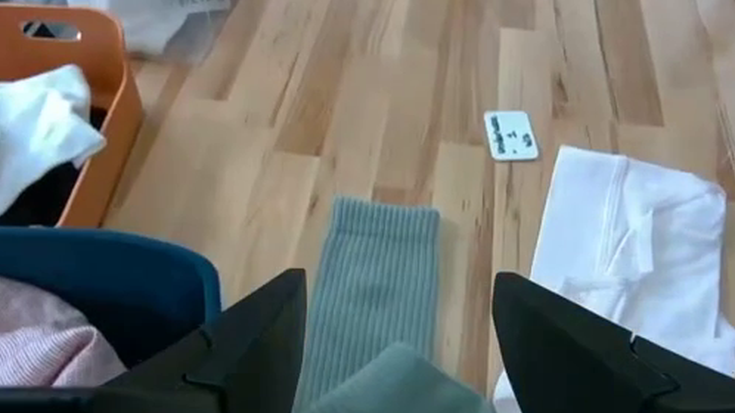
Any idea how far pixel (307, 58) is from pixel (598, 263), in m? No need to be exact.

Approximately 0.29 m.

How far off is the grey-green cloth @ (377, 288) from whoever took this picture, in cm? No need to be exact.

Approximately 31 cm.

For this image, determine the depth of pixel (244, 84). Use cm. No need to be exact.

Approximately 41 cm.

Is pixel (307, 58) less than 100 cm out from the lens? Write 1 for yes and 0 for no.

1

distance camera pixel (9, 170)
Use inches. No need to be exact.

Approximately 12 in.

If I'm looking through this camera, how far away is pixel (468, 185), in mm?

Approximately 358 mm.

